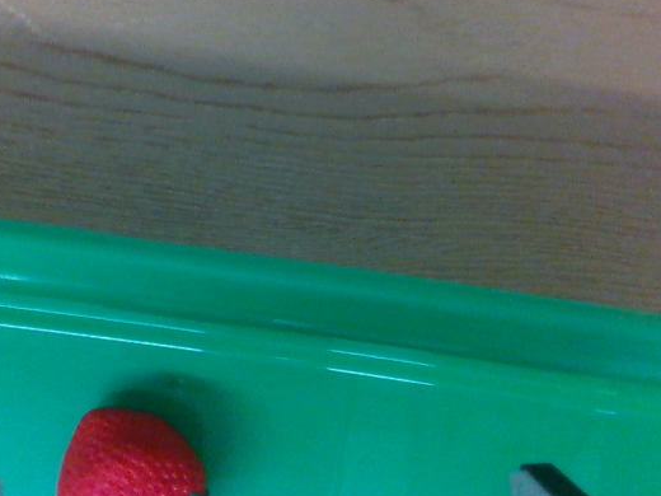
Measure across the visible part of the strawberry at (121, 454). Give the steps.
Actual span ≈ 4.1 cm
Endpoints: (65, 454), (197, 454)
Span in the image = 197 − 65 = 132 px
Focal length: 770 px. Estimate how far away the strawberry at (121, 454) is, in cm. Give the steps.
Depth = focal length × actual span ÷ span in the image = 770 × 4.1 ÷ 132 = 23.9 cm
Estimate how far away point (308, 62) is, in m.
0.278
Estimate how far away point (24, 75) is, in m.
0.278
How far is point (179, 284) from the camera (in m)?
0.146
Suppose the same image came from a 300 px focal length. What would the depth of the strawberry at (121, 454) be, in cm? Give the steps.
Depth = focal length × actual span ÷ span in the image = 300 × 4.1 ÷ 132 = 9.3 cm
